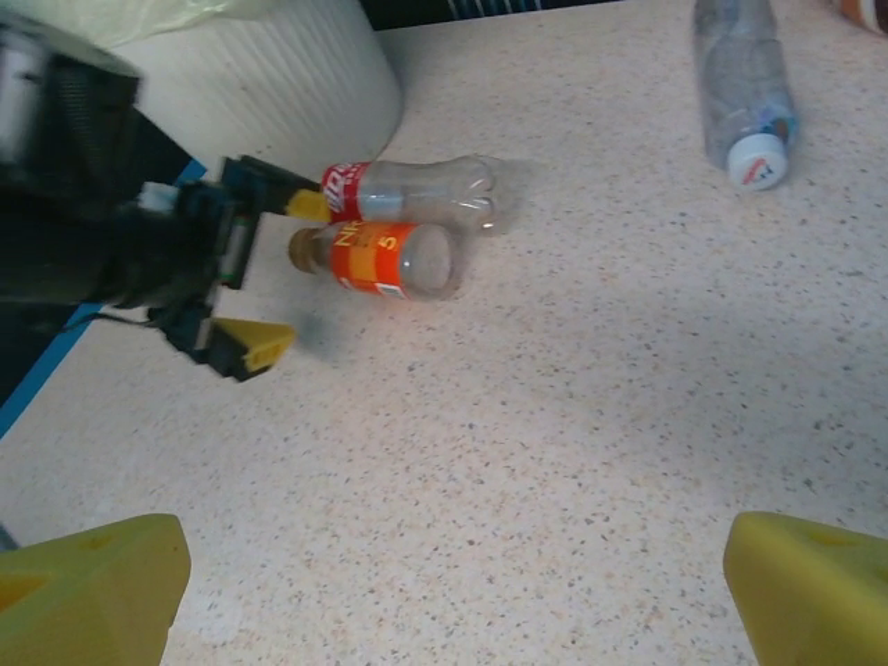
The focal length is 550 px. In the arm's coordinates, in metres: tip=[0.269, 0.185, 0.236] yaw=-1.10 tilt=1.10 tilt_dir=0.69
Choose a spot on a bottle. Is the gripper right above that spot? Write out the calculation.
Bottle: at (747, 110)
Where the gripper would land: (633, 644)
Error right in the picture ≈ 0.132 m
Error up in the picture ≈ 0.288 m
Picture right, in the arm's axes = (cos(yaw), sin(yaw)) = (cos(-1.10), sin(-1.10)) = (0.454, -0.891)
Picture up, in the arm's axes = (-sin(yaw), cos(yaw)) = (0.891, 0.454)
Move = error right × picture right + error up × picture up = 0.132 × (0.454, -0.891) + 0.288 × (0.891, 0.454) = (0.317, 0.013) m
New position = tip + move = (0.269, 0.185) + (0.317, 0.013) = (0.586, 0.198) m
Length of the move = √(0.317² + 0.013²) = 0.317 m
Lined up (within 0.02 m)? 0.317 ≥ 0.02, so no
